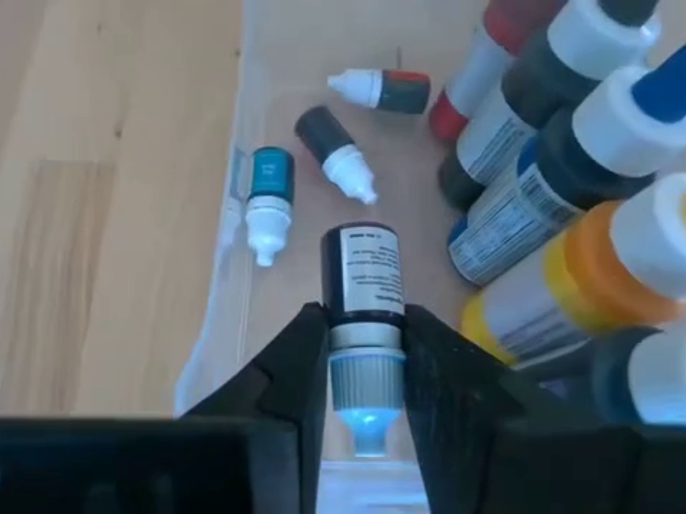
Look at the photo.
**Against the white cap at pixel 269,207 as a reference, what is the depth of the bottle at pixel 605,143 relative to the camera? Select farther or closer.
A) farther
B) closer**
B

**Which way must the bottle move to reach the white cap at pixel 269,207, left or right?
A) left
B) right**
A

**Do you think the white cap at pixel 269,207 is too wide for the gripper fingers if they open to 4 cm?
A) Yes
B) No**
B

